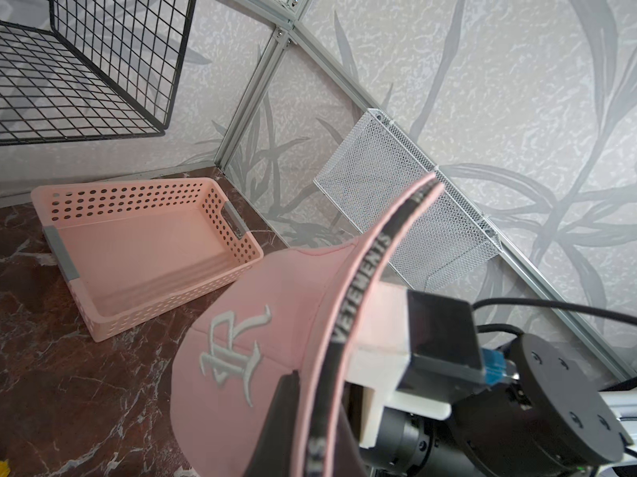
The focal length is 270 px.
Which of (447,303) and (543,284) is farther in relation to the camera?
(543,284)

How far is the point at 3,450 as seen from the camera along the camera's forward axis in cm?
26.0

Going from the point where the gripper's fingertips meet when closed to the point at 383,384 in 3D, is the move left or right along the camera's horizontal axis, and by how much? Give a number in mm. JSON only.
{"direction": "right", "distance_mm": 30}

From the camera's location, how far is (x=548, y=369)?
5.81 inches

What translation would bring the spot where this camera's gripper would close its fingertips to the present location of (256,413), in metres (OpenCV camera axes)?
(-0.024, 0.024, 0.024)

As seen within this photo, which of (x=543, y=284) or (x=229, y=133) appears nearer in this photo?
(x=543, y=284)

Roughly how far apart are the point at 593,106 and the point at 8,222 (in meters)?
0.948

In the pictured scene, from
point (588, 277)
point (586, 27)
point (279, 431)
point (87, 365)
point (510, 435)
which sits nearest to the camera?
point (279, 431)

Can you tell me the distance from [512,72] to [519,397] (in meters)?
0.569

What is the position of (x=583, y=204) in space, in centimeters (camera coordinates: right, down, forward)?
(49.3, -6.1, 52.5)

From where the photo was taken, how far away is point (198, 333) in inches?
5.83

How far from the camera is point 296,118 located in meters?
0.687

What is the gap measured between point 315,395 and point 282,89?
2.398ft

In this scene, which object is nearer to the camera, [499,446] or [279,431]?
[279,431]

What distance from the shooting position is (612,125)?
479mm

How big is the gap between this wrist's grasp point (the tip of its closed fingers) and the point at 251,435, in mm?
49

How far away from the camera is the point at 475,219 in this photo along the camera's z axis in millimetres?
570

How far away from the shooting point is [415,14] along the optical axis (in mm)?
530

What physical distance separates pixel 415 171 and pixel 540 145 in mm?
218

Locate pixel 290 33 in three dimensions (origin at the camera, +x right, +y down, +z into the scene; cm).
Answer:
(-6.4, -43.1, 59.5)

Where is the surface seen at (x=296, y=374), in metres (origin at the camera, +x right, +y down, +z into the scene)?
(-0.007, 0.041, 0.086)

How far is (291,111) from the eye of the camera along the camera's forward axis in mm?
685

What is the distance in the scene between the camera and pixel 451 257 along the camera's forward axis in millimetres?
612

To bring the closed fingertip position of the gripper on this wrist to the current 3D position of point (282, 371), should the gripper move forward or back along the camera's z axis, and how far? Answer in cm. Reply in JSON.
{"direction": "forward", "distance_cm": 1.9}

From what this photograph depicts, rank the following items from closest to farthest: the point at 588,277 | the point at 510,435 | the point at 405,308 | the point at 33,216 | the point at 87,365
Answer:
the point at 405,308
the point at 510,435
the point at 87,365
the point at 33,216
the point at 588,277

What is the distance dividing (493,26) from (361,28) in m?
0.243
